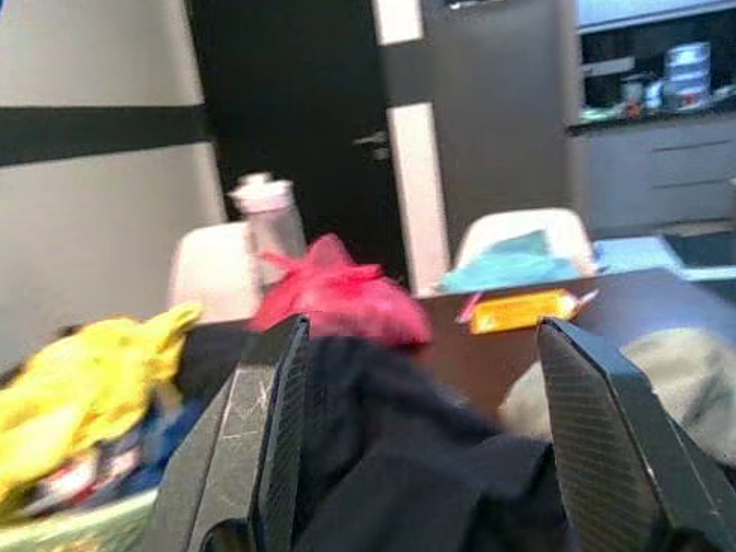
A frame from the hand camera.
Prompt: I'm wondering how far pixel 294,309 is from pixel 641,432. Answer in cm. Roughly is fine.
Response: 62 centimetres

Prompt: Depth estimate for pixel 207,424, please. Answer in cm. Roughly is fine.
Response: 8 centimetres

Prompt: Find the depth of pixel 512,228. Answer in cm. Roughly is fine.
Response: 131 centimetres

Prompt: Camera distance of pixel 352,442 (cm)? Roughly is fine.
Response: 37 centimetres

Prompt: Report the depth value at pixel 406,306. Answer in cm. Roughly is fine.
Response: 73 centimetres

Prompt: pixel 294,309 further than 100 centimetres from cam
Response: No

